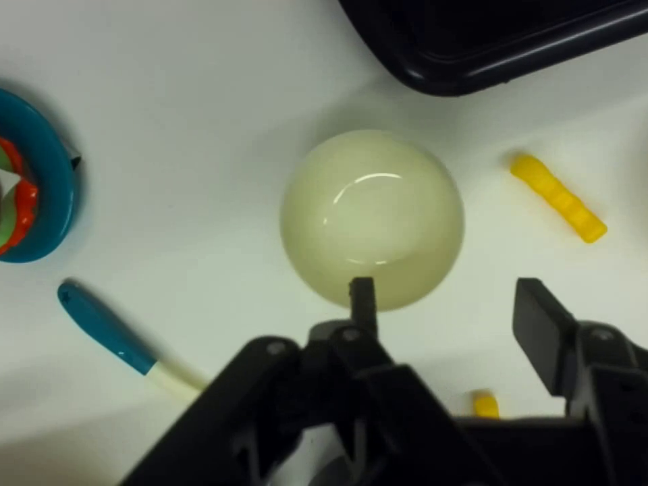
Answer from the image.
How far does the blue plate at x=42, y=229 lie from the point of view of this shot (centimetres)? 28.8 cm
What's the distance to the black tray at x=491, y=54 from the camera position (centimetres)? 19.9 cm
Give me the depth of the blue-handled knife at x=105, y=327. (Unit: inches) 11.8 in
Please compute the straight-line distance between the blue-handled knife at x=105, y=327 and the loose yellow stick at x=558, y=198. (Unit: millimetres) 259 mm
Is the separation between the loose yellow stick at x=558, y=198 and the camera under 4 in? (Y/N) N
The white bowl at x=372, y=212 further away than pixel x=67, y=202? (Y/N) N
